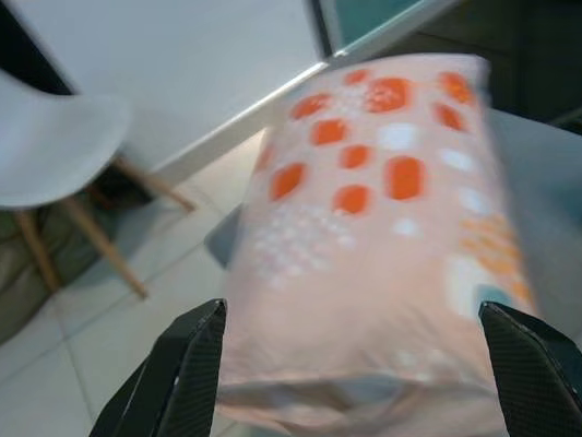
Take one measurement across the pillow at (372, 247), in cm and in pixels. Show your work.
Actual span ≈ 35.9 cm
Edge pixels: (237, 238), (522, 259)
Apparent span = √((522 − 237)² + (259 − 238)²) = 286 px
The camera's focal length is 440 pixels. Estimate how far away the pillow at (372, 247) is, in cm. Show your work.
Distance = focal length × actual span ÷ apparent span = 440 × 35.9 ÷ 286 = 55.2 cm
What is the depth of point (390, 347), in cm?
43.1
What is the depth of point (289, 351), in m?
0.464
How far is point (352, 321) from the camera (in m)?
0.449
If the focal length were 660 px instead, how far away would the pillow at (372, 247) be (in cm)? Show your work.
Distance = focal length × actual span ÷ apparent span = 660 × 35.9 ÷ 286 = 82.8 cm
